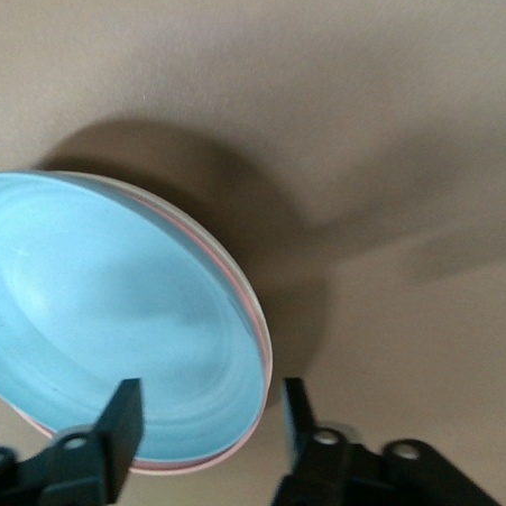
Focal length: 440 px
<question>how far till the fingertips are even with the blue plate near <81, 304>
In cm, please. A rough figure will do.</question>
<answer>8 centimetres.</answer>
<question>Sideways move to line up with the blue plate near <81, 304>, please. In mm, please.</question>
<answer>Left: 79 millimetres.</answer>
